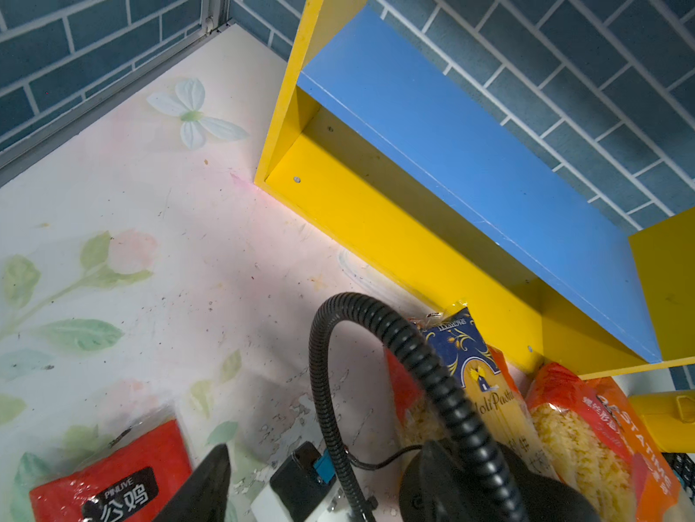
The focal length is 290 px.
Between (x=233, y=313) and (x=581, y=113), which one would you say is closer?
(x=233, y=313)

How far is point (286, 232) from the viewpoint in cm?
35.8

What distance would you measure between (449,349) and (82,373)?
1.043 feet

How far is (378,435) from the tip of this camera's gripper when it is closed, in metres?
0.245

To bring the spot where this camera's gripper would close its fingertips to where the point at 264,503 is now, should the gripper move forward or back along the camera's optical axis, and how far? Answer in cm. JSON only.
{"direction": "forward", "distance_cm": 6.8}

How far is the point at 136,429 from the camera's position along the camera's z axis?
0.207 metres

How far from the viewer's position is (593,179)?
55.6cm

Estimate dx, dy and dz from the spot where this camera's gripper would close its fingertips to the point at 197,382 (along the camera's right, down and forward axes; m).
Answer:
(-0.125, 0.042, 0.152)

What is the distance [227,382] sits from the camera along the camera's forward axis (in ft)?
0.831

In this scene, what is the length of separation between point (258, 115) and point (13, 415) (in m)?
0.397

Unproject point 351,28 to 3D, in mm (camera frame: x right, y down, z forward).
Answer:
(1, -235, 342)

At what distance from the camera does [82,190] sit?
10.52 inches

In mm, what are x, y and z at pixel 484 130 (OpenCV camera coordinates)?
(168, -150, 397)

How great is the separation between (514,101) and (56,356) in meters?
0.649

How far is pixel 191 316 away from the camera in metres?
0.263

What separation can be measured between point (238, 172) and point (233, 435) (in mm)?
276

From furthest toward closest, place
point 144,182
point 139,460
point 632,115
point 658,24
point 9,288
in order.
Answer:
point 632,115, point 658,24, point 144,182, point 9,288, point 139,460

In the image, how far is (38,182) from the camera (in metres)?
0.253

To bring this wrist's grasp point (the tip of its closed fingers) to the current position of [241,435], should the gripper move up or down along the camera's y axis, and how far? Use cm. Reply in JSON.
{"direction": "down", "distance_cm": 8.5}

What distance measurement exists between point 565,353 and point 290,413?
42.4 centimetres

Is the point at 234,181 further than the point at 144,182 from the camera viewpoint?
Yes

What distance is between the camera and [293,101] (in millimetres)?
295

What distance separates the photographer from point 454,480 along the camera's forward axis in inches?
2.81

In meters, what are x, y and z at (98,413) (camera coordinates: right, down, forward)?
(-0.192, 0.109, 0.200)

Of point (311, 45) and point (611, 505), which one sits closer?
point (311, 45)

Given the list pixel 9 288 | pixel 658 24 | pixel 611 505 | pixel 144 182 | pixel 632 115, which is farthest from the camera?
pixel 632 115

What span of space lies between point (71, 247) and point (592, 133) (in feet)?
2.303
